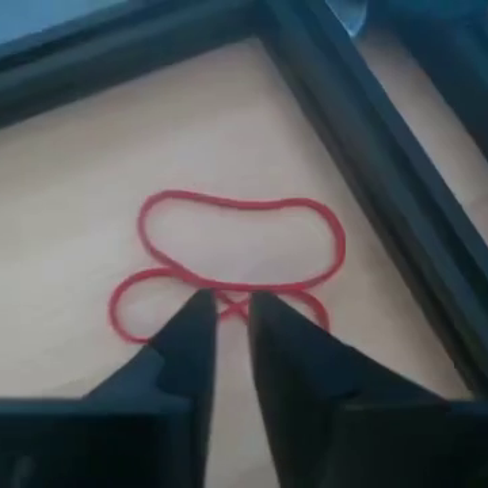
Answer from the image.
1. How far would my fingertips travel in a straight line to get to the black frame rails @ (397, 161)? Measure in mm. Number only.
79
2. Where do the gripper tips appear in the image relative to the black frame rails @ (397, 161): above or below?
below
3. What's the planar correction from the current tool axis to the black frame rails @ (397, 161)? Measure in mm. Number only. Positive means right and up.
[56, 30]
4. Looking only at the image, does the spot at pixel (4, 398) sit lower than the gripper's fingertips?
yes
